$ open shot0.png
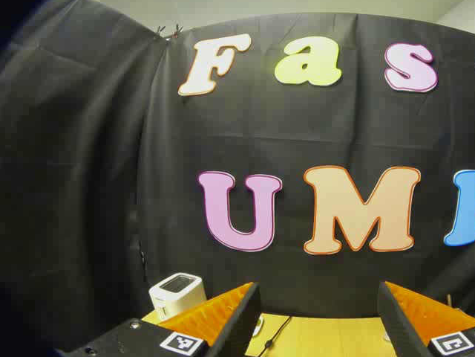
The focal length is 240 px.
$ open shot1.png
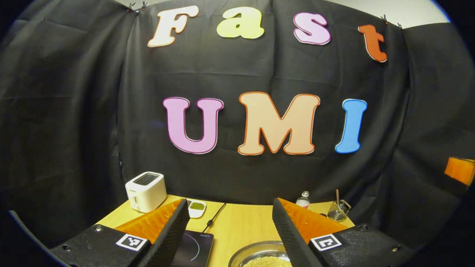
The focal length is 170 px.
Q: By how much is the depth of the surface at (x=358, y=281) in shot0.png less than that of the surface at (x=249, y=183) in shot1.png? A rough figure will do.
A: 168 mm
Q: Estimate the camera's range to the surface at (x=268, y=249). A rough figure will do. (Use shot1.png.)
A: approx. 481 mm
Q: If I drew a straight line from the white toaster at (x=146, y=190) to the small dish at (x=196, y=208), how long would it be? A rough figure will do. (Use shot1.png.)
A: approx. 268 mm
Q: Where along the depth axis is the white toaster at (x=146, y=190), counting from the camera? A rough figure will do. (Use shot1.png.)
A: approx. 629 mm
